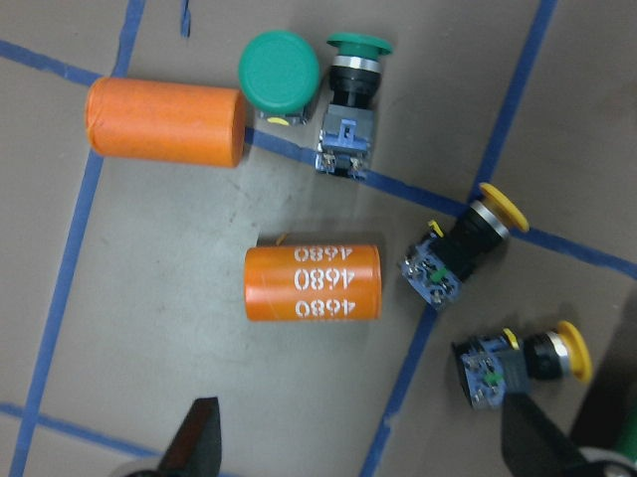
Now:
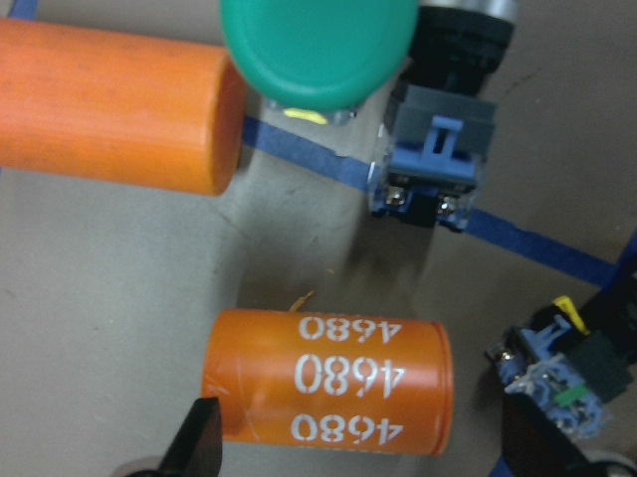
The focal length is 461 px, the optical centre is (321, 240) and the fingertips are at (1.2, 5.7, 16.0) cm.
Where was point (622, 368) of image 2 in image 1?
[468, 258]
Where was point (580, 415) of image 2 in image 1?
[447, 287]
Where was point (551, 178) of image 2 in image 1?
[421, 154]
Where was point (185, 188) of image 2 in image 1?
[217, 163]
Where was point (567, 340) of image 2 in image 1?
[435, 244]
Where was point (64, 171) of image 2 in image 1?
[152, 157]
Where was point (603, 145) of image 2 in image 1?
[446, 134]
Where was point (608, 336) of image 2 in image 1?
[458, 240]
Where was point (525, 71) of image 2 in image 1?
[398, 95]
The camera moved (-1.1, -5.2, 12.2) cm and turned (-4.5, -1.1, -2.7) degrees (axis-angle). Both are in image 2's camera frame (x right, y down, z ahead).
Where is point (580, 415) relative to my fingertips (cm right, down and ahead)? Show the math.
In image 1: (447, 287)
Lens distortion: small
Corrected for the turn = (447, 287) rotated by (4.5, 1.1, 2.7) degrees = (454, 257)
Parallax in y = 257 - 415 = -158 px
Pixels from centre = 257 - 240 = 17 px
Depth = (focal length * move down - pixels from centre * move ahead) / parallax = (461 * (-5.2) - 17 * 12.2) / (-158) = (-2397.2 - 207.4) / (-158) = -2604.6 / (-158) = 16.5 cm
Right of the camera = (x - centre x) * depth / focal length = (580 - 321) * 16.5 / 461 = 9.3 cm
Down from the camera = (y - centre y) * depth / focal length = (415 - 240) * 16.5 / 461 = 6.3 cm
From the fingertips = (right, down, depth) - fingertips = (9.3, 6.3, 16.5) - (1.2, 5.7, 16.0) = (8.1, 0.6, 0.5) cm
Between the fingers? no
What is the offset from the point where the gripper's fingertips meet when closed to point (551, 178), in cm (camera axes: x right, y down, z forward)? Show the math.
In image 1: (421, 154)
Lens distortion: small
Corrected for the turn = (421, 154) rotated by (4.5, 1.1, 2.7) degrees = (437, 121)
Parallax in x = 437 - 551 = -114 px
Pixels from centre = 437 - 321 = 116 px
Depth = (focal length * move right - pixels from centre * move ahead) / parallax = (461 * (-1.1) - 116 * 12.2) / (-114) = (-507.1 - 1415.2) / (-114) = -1922.3 / (-114) = 16.9 cm
Right of the camera = (x - centre x) * depth / focal length = (551 - 321) * 16.9 / 461 = 8.4 cm
Down from the camera = (y - centre y) * depth / focal length = (178 - 240) * 16.9 / 461 = -2.3 cm
From the fingertips = (right, down, depth) - fingertips = (8.4, -2.3, 16.9) - (1.2, 5.7, 16.0) = (7.2, -8.0, 0.9) cm
Between the fingers? no
